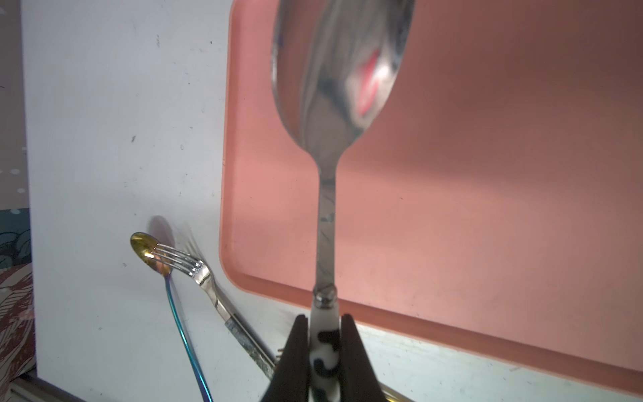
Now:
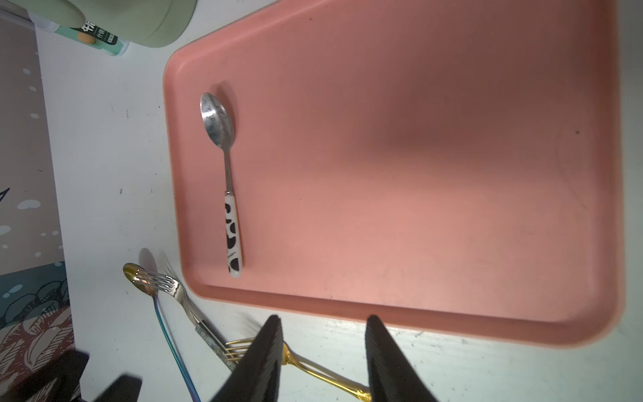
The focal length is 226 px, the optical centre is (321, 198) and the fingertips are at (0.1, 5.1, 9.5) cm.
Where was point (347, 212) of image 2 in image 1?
[459, 226]
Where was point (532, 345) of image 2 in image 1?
out of view
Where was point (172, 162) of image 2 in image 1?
[227, 118]
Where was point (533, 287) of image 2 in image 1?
out of view
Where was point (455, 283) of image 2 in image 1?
[575, 324]
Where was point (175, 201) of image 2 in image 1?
[223, 168]
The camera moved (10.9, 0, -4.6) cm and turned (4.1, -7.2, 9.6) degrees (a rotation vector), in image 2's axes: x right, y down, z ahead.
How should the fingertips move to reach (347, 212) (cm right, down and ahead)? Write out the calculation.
Match in image 1: (459, 226)
Lens distortion: small
Without the rotation = (459, 226) rotated by (-4.1, 7.2, -9.6) degrees = (507, 217)
Parallax in x = 507 − 347 = 160 px
Pixels from centre = 507 − 321 = 186 px
Depth = (focal length × move right − pixels from centre × move ahead) / parallax = (226 × 10.9 − 186 × (-4.6)) / 160 = (2463.4 − (-855.6)) / 160 = 3319 / 160 = 20.7 cm
Right of the camera = (x − centre x) × depth / focal length = (347 − 321) × 20.7 / 226 = 2.4 cm
Down from the camera = (y − centre y) × depth / focal length = (212 − 198) × 20.7 / 226 = 1.3 cm
From the fingertips = (right, down, depth) − fingertips = (2.4, 1.3, 20.7) − (0.1, 5.1, 9.5) = (2.3, -3.8, 11.2) cm
Would closing now pinch that exact spot? no
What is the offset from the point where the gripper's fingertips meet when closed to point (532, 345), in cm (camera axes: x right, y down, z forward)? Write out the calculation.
Match in image 1: out of view, so can't triangulate
Depth by eye ≈ 15.4 cm
Right of the camera ≈ 14.4 cm
Down from the camera ≈ 9.4 cm
From the fingertips = (right, down, depth) − fingertips = (14.4, 9.4, 15.4) − (0.1, 5.1, 9.5) = (14.3, 4.3, 5.9) cm
Would closing now pinch that exact spot? no
